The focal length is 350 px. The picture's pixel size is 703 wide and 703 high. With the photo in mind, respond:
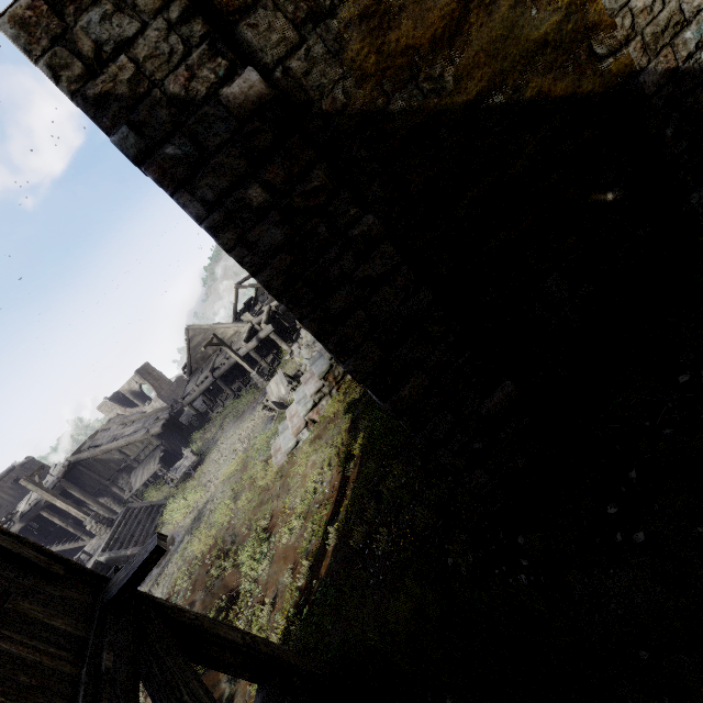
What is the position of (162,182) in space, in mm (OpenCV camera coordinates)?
(-1717, -1528, 3186)

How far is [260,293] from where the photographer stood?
4153 centimetres

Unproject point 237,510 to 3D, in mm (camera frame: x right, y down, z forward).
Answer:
(-4238, 5916, 13102)

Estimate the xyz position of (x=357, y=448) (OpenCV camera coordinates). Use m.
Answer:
(0.16, 2.65, 9.58)

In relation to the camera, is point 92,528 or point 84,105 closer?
point 84,105

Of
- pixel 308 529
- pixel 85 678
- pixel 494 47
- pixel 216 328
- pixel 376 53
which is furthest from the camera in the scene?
pixel 216 328

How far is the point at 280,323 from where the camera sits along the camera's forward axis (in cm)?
2959

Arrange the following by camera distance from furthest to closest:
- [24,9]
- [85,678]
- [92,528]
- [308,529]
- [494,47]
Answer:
1. [92,528]
2. [308,529]
3. [494,47]
4. [24,9]
5. [85,678]

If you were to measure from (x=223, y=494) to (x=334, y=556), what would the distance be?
28.3 ft

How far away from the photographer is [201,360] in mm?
30141

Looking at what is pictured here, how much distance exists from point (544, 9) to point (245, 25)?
3.26 m

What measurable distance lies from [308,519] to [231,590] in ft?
12.2

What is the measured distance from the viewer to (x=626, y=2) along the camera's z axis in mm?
3783

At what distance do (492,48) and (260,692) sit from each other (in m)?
7.67

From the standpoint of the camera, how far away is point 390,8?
3533 mm

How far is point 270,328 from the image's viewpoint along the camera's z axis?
24594 millimetres

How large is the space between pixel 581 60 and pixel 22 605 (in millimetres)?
7612

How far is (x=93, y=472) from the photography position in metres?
26.0

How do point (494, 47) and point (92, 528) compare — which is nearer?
point (494, 47)

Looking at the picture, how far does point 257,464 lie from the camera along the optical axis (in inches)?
570

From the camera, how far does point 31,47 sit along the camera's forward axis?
2.80 m

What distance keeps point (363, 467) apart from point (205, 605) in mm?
6375

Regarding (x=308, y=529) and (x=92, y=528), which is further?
(x=92, y=528)
